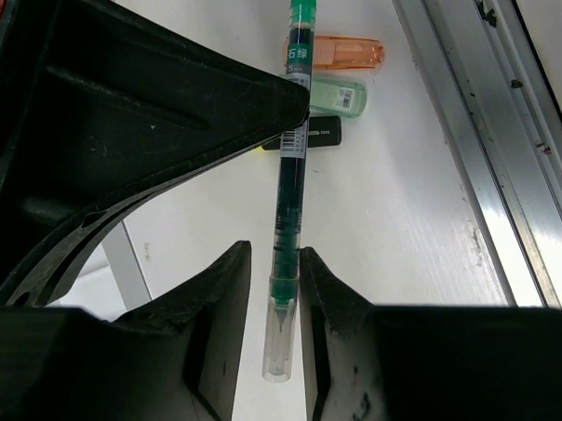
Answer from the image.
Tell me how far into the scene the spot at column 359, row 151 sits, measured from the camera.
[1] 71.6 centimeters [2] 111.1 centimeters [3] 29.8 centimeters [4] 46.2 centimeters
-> 3
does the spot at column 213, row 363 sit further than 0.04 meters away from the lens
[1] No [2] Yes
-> 2
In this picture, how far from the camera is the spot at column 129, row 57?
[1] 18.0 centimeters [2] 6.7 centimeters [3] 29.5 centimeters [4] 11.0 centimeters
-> 4
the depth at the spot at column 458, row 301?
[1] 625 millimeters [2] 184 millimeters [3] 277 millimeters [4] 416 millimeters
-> 3
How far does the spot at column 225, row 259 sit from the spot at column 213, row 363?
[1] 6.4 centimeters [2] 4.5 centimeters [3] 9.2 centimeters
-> 2
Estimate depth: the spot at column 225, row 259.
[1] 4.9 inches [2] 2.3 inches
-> 1
